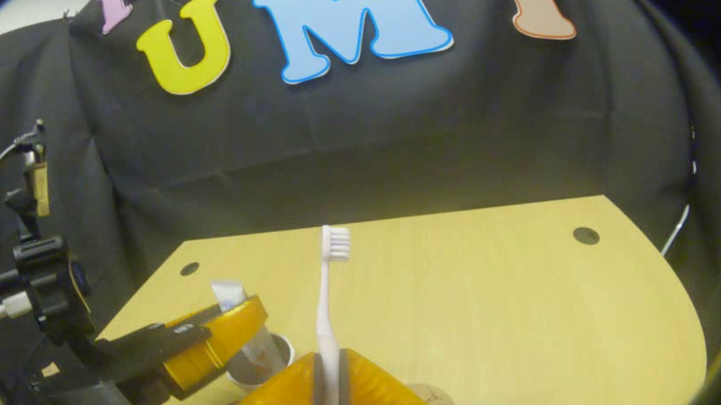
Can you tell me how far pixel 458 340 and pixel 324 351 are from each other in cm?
22.9

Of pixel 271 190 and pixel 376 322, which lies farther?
pixel 271 190

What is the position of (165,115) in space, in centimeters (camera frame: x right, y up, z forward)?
(-54.7, 30.9, 66.6)

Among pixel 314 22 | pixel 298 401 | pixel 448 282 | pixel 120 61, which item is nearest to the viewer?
pixel 298 401

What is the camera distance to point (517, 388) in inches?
7.94

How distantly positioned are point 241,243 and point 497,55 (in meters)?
0.746

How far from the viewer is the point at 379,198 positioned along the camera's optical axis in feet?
2.149

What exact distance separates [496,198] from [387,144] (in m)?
0.266

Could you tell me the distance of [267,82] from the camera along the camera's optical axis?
0.586 metres

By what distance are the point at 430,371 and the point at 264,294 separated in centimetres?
31.8

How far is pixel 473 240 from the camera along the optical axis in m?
0.485

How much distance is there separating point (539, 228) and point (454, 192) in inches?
8.00

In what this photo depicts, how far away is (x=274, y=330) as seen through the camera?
37.0 cm

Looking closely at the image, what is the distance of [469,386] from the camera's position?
0.222 meters

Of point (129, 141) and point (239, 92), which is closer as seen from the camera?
point (239, 92)

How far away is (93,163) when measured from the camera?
70.4 centimetres

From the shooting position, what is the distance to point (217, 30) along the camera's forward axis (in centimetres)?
53.3

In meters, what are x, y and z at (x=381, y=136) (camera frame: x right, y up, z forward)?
(0.045, 0.156, 0.581)

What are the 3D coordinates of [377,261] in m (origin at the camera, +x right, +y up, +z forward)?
(0.030, -0.115, 0.486)

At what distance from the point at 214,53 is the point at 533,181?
0.809 metres

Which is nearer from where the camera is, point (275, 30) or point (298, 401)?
point (298, 401)

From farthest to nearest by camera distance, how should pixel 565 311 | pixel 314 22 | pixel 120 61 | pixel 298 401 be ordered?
pixel 120 61
pixel 314 22
pixel 565 311
pixel 298 401

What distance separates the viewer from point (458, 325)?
1.015ft
